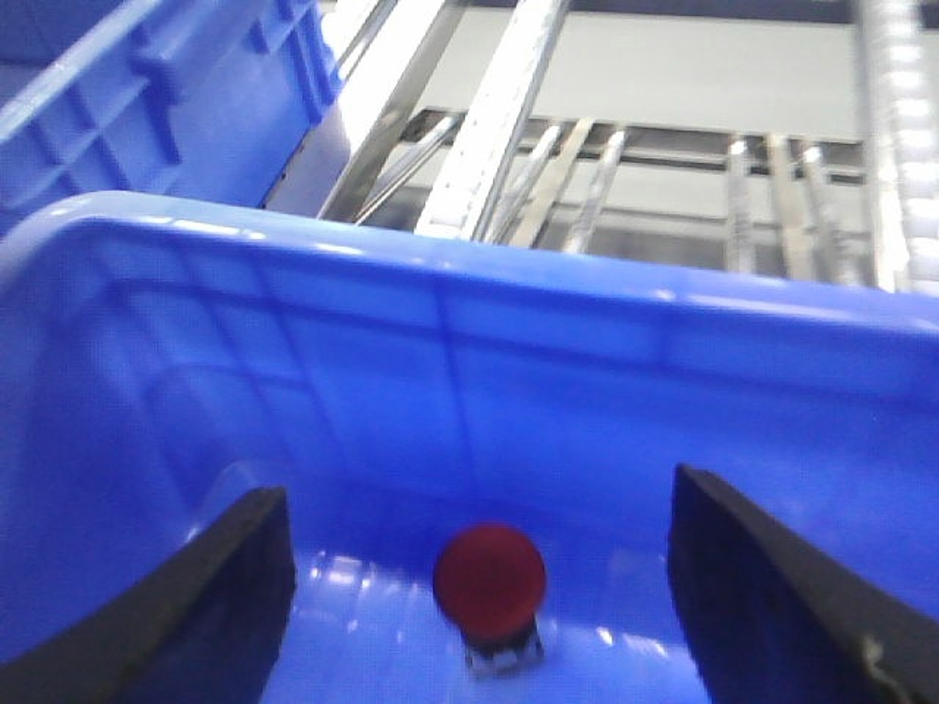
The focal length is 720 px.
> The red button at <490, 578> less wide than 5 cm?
yes
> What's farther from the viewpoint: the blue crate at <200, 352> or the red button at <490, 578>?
the blue crate
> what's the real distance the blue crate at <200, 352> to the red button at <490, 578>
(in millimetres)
around 146 mm
